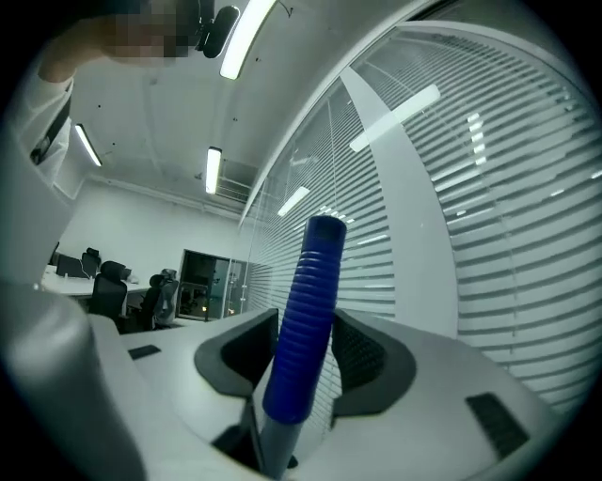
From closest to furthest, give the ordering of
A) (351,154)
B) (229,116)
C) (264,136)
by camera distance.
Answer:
1. (351,154)
2. (229,116)
3. (264,136)

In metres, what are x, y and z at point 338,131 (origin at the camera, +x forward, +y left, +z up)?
(0.481, -0.136, 0.439)

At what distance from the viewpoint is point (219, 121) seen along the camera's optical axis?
185.0 cm

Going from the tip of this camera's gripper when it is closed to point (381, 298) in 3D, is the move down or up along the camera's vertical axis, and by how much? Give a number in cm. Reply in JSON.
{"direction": "down", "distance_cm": 5.0}

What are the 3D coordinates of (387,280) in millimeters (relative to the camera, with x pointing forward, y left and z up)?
(218, -142, -71)

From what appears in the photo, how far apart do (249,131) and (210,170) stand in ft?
3.472

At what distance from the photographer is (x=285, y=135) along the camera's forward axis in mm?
1298

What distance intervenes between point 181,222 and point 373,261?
4.358m

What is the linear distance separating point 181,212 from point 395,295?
14.727 ft

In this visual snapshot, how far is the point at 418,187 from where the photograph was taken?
0.645 ft

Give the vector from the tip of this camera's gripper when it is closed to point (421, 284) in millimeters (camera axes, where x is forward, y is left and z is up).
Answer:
(59, -178, -13)

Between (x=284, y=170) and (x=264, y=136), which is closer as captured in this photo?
(x=284, y=170)

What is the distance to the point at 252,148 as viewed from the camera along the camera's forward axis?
2.562 m

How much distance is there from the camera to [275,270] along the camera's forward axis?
692mm

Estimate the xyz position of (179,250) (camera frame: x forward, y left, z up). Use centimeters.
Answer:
(288.3, 317.7, -28.3)

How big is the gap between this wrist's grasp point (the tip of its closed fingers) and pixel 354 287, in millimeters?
207

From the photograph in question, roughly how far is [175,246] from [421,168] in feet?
14.349

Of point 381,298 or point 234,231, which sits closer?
point 381,298

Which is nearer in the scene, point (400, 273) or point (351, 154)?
point (400, 273)

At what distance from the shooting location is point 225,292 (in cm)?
331.1

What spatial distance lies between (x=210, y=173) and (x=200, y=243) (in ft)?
6.741

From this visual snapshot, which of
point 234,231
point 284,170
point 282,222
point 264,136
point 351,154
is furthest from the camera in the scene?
point 234,231

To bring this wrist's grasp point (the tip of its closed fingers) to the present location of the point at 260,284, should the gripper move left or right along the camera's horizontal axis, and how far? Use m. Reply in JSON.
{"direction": "left", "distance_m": 0.275}

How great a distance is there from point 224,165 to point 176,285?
2.800 metres

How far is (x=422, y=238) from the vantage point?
7.07 inches

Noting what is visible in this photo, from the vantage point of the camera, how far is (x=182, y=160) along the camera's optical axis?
7.965 ft

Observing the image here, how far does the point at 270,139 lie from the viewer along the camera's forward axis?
2388 mm
